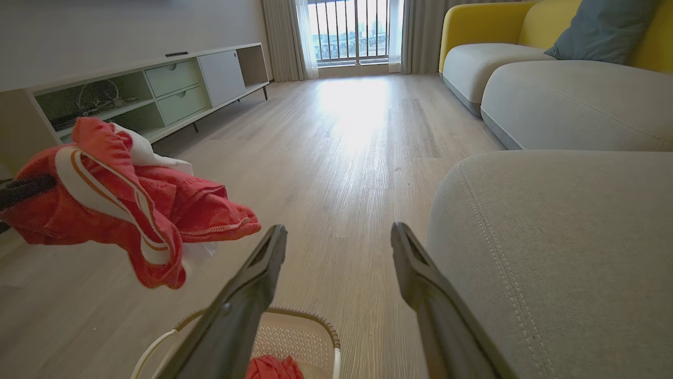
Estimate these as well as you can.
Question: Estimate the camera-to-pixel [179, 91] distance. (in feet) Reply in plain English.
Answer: Seen from the camera, pixel [179, 91] lies at a depth of 4.9 ft.

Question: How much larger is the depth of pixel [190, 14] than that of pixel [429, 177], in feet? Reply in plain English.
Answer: Compared with pixel [429, 177], pixel [190, 14] is farther from the lens by 3.0 ft.

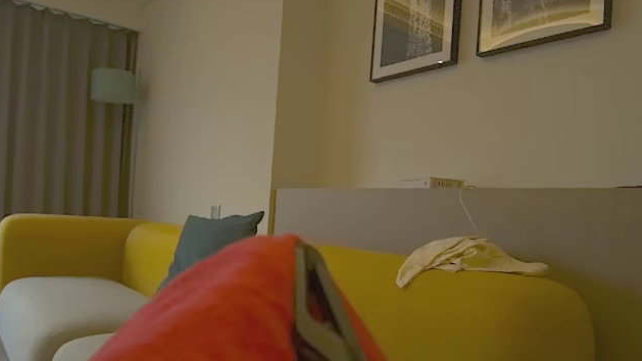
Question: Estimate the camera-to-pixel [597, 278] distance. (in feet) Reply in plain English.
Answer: Seen from the camera, pixel [597, 278] lies at a depth of 3.6 ft.

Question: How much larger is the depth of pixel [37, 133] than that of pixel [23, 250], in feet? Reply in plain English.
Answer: Compared with pixel [23, 250], pixel [37, 133] is farther from the lens by 2.5 ft.

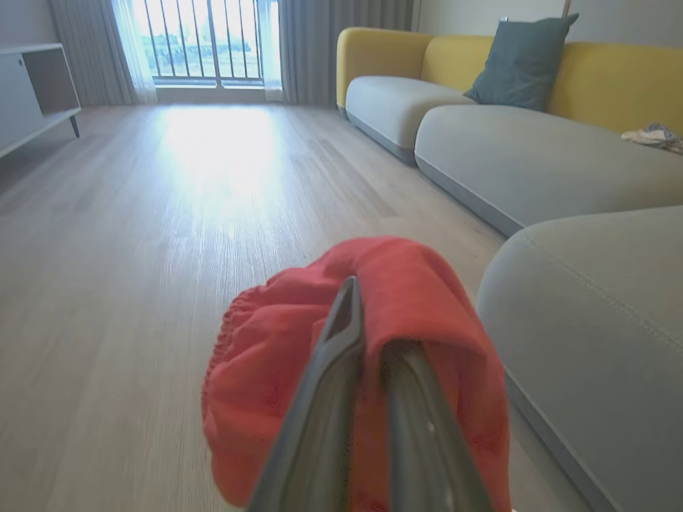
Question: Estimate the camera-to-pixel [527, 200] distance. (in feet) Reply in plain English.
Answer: Seen from the camera, pixel [527, 200] lies at a depth of 3.4 ft.

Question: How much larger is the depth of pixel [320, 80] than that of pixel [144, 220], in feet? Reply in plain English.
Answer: Compared with pixel [144, 220], pixel [320, 80] is farther from the lens by 6.8 ft.

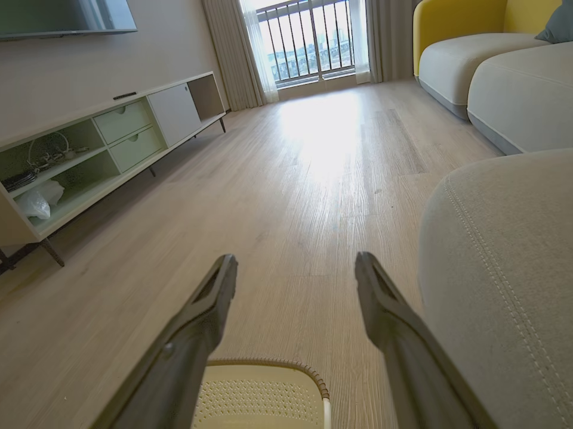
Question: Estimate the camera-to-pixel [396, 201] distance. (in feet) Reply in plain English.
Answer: Seen from the camera, pixel [396, 201] lies at a depth of 3.5 ft.

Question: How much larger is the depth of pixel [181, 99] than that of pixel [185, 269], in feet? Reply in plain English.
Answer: Compared with pixel [185, 269], pixel [181, 99] is farther from the lens by 3.4 ft.

